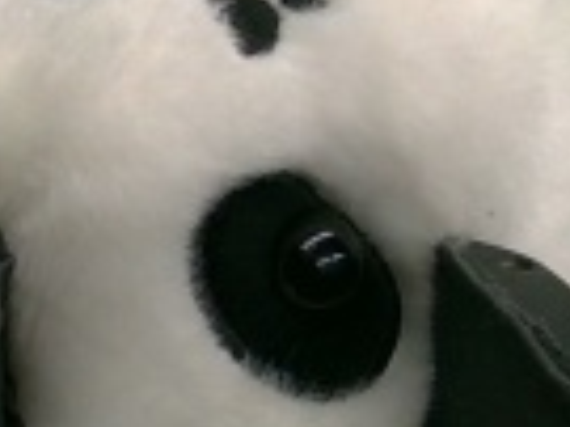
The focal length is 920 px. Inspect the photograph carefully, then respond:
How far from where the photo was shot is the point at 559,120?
100 mm

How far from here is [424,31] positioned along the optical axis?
0.311 feet

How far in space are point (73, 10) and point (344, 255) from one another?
37 millimetres

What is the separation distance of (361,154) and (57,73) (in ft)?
0.102

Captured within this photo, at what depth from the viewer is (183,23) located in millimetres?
104

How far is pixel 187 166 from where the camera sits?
0.290 feet

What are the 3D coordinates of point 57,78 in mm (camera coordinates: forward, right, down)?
(90, -23, -13)

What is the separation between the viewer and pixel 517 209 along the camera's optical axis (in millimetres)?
97

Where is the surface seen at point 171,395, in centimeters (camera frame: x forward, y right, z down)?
(8.7, -1.1, 1.7)

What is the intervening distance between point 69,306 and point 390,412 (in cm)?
3.4

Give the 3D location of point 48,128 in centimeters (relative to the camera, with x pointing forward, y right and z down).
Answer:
(8.9, -2.3, -0.8)

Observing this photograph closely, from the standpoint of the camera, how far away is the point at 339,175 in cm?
9.2

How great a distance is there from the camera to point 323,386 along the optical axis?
9.1cm

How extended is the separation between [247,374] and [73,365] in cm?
1.7

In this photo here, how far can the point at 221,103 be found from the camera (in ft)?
0.297

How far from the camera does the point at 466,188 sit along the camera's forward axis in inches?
3.74
